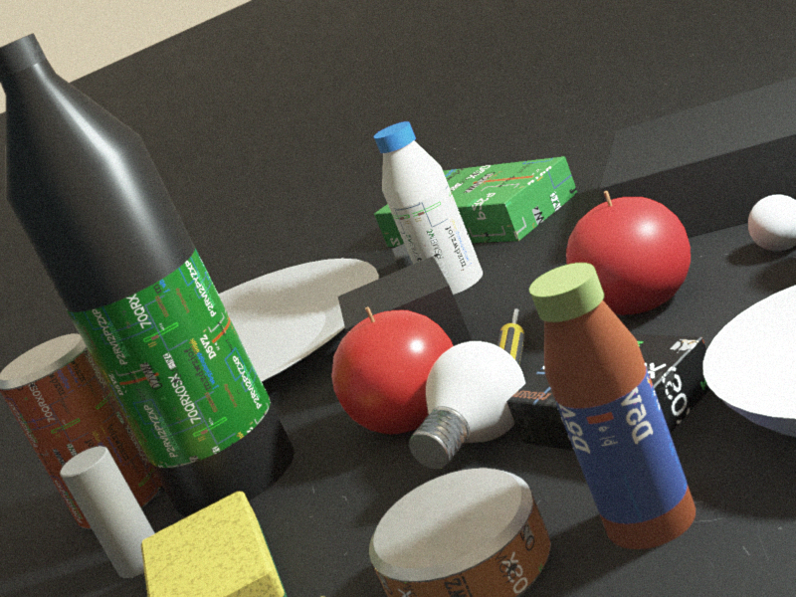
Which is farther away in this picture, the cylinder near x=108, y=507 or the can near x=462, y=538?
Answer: The cylinder.
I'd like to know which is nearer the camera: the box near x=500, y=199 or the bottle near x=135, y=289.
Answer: The bottle.
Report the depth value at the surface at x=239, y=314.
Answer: 1.046 m.
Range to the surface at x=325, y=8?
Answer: 3.457 m.
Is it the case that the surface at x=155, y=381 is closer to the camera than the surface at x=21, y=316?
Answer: Yep.
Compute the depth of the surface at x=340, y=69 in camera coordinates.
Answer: 2.223 m.
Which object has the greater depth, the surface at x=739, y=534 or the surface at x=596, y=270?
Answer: The surface at x=596, y=270.
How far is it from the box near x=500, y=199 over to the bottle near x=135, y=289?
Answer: 0.386 m.
